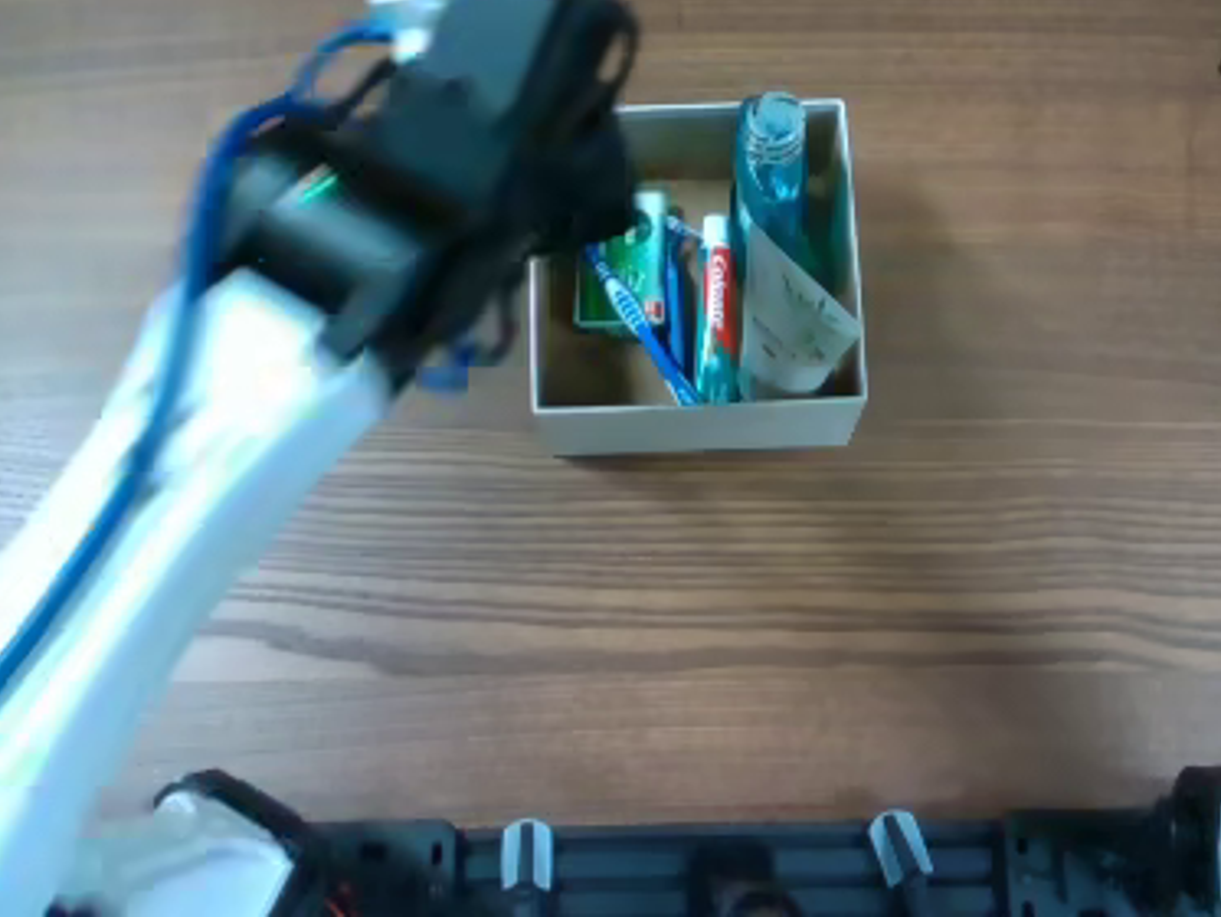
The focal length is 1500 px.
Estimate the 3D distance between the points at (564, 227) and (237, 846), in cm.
29.3
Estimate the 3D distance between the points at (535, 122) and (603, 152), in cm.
10.5
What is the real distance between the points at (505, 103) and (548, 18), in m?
0.032
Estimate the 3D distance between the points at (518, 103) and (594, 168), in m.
0.122
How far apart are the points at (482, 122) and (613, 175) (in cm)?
13.2
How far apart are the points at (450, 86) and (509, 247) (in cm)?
5.8
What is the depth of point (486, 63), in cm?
50.0
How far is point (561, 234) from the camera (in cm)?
63.7
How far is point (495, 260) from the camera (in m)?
0.496
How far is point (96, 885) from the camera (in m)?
0.461
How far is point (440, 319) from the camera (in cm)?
47.2
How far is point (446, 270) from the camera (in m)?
0.463
